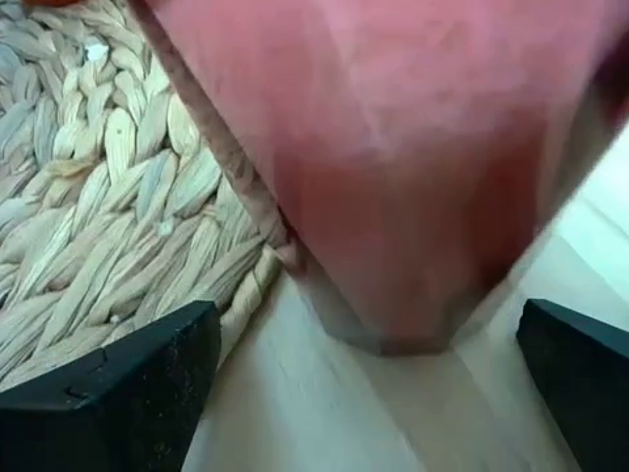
what's the gap in depth from the point at (x=261, y=438) to the point at (x=144, y=249)
A rough figure will do. Tell me briefly.
Answer: Something like 3 cm.
Give me the depth of the cup at (x=405, y=171). A rough figure will do. Tell me briefly.
Answer: Roughly 6 cm from the viewpoint.
how far between the point at (x=144, y=249) and the cup at (x=405, y=171)
A rough figure will do. Tell me briefly.
Answer: About 9 cm.
How far do you reckon the point at (x=295, y=376) is from the point at (x=109, y=396)? A rough figure will do. Tell me briefly.
Answer: 5 cm
Please tell me the depth of the point at (x=131, y=58) as seen from the camera. A rough figure will do. Tell me briefly.
Answer: 19 cm from the camera.
whats closer to the camera the point at (x=249, y=370) or the point at (x=109, y=396)
Tell me briefly.
Answer: The point at (x=109, y=396) is closer.
How far into the scene is the point at (x=193, y=332), counting from the camera? A rough figure will do. Tell me briefly.
Answer: 9 cm.
